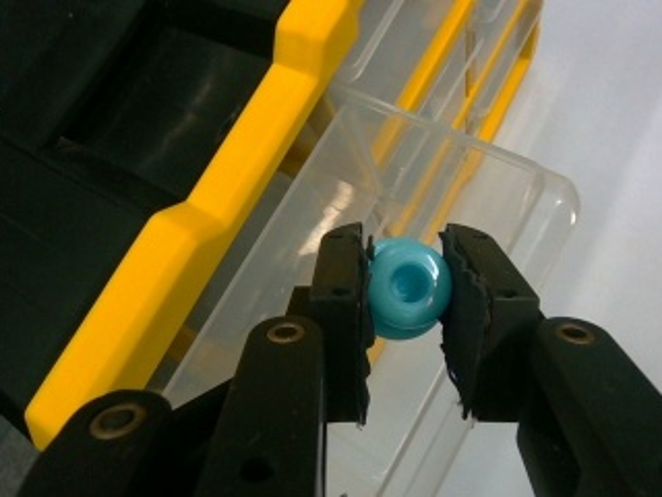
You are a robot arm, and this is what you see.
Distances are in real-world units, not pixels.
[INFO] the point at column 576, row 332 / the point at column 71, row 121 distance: 16 centimeters
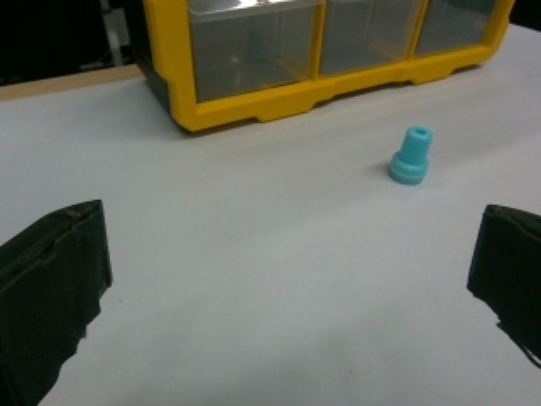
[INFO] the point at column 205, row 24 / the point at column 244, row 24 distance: 3 centimeters
